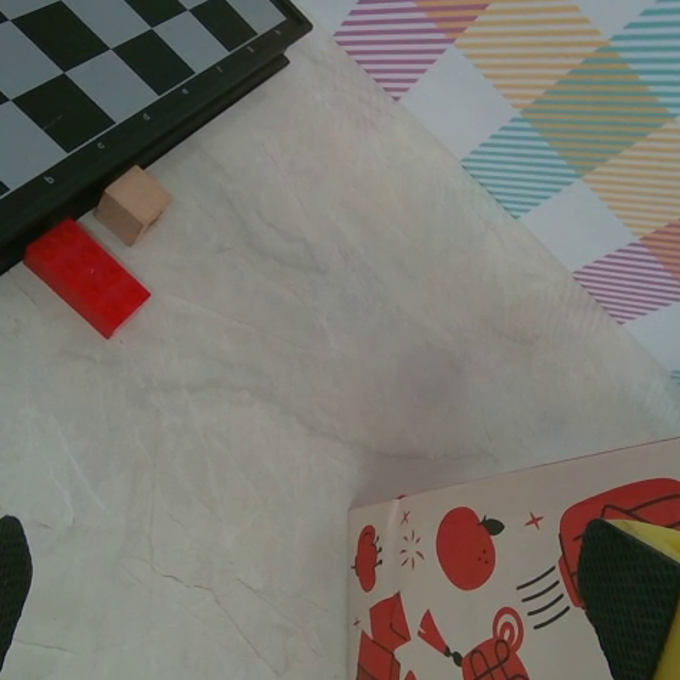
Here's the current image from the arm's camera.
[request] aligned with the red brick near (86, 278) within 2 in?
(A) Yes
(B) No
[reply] B
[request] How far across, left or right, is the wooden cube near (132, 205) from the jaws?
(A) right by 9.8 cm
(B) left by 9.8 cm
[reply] B
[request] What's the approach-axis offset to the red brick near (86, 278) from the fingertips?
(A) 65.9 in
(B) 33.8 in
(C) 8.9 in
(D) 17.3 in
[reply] C
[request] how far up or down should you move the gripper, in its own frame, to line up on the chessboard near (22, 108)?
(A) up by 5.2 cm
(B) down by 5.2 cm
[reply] A
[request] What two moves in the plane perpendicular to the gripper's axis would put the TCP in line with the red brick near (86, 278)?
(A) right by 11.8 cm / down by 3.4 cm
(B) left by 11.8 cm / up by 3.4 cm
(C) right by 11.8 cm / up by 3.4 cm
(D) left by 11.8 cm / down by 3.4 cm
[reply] D
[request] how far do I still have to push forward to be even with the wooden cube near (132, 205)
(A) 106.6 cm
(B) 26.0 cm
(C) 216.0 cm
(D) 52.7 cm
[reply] B
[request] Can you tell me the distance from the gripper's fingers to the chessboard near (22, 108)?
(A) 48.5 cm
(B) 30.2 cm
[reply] B
